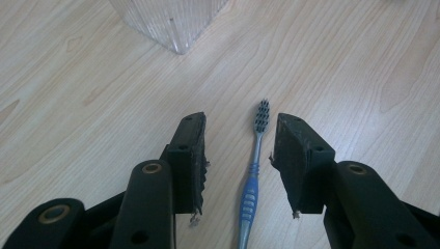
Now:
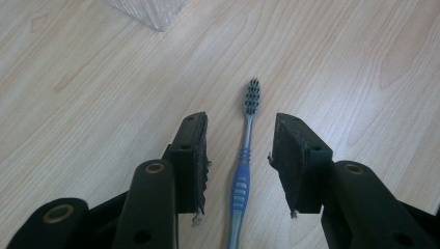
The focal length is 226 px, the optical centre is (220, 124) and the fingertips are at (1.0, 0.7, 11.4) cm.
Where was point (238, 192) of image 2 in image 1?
[247, 203]
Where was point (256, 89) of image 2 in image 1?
[266, 109]
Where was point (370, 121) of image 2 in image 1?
[372, 143]
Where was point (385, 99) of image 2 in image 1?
[385, 122]
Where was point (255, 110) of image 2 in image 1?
[265, 128]
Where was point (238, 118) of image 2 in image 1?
[248, 135]
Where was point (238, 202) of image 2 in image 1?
[246, 213]
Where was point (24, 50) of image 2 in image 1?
[59, 67]
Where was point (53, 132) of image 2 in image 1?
[79, 140]
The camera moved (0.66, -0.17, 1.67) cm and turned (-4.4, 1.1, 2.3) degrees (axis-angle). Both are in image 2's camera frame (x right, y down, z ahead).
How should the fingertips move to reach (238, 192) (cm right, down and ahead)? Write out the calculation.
In image 1: (247, 203)
Lens distortion: small
Corrected for the turn = (247, 203) rotated by (4.4, -1.1, -2.3) degrees = (245, 183)
Disparity in y = 183 - 192 = -9 px, too small to triangulate
Depth by eye: about 16.1 cm
Right of the camera = (x - centre x) * depth / focal length = (238 - 220) * 16.1 / 226 = 1.3 cm
Down from the camera = (y - centre y) * depth / focal length = (192 - 124) * 16.1 / 226 = 4.8 cm
Offset = (right, down, depth) - fingertips = (1.3, 4.8, 16.1) - (1.0, 0.7, 11.4) = (0.3, 4.1, 4.7) cm
Between the fingers? no
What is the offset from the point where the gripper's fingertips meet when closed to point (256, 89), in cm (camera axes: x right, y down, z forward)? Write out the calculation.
In image 1: (266, 109)
Lens distortion: small
Corrected for the turn = (266, 109) rotated by (4.4, -1.1, -2.3) degrees = (261, 90)
Disparity in x = 261 - 256 = 5 px, too small to triangulate
Depth by eye: about 17.7 cm
Right of the camera = (x - centre x) * depth / focal length = (256 - 220) * 17.7 / 226 = 2.8 cm
Down from the camera = (y - centre y) * depth / focal length = (89 - 124) * 17.7 / 226 = -2.7 cm
Offset = (right, down, depth) - fingertips = (2.8, -2.7, 17.7) - (1.0, 0.7, 11.4) = (1.8, -3.4, 6.3) cm
Between the fingers? no
